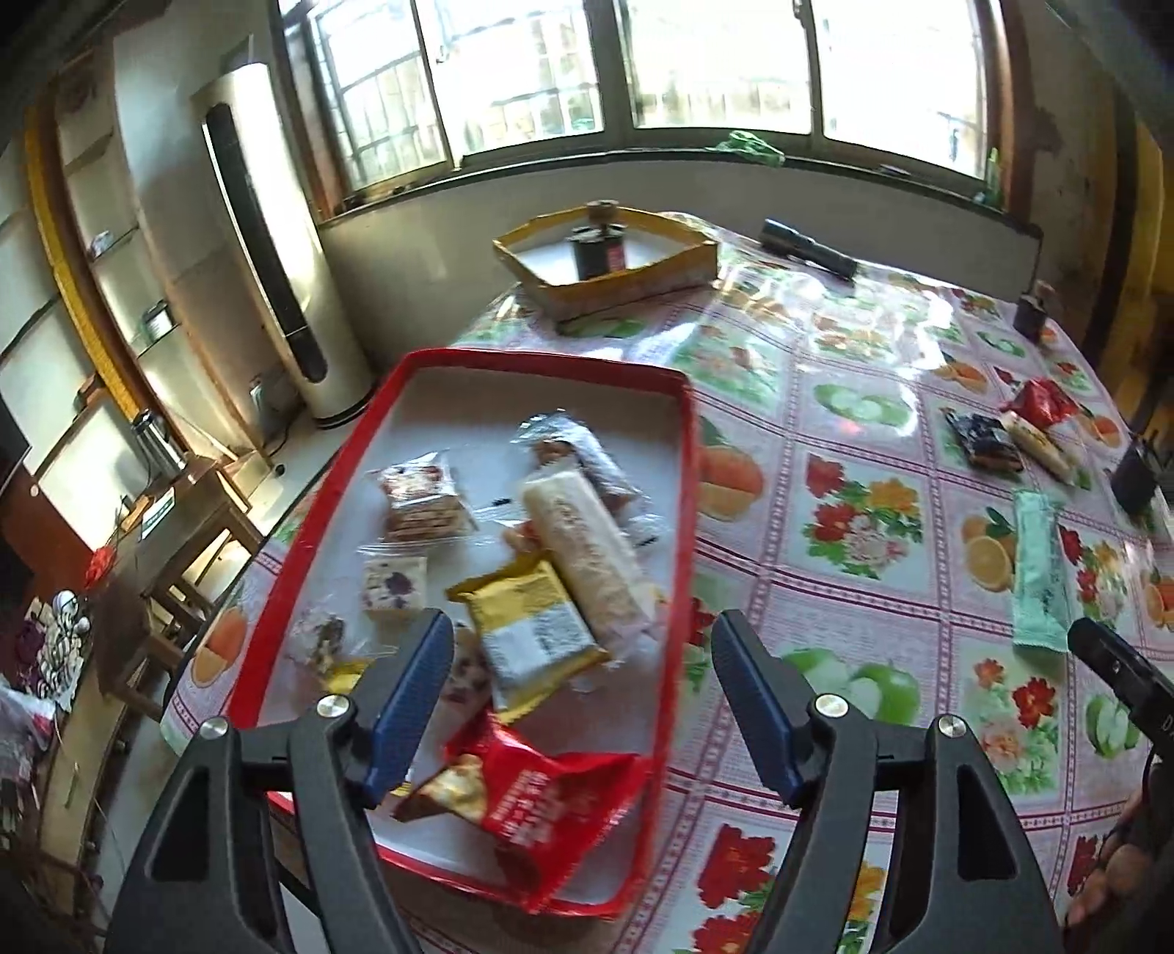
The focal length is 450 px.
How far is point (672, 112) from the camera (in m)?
1.044
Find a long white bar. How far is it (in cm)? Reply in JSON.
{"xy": [588, 544], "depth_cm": 20.1}
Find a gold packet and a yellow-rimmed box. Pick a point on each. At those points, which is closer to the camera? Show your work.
Gold packet: pixel (529, 624), depth ≈ 17.5 cm
Yellow-rimmed box: pixel (610, 283), depth ≈ 38.0 cm
Depths: 17.5 < 38.0
Closer: gold packet
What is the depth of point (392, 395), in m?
0.292
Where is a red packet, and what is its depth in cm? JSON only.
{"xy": [544, 800], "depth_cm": 13.0}
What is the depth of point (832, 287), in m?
0.485
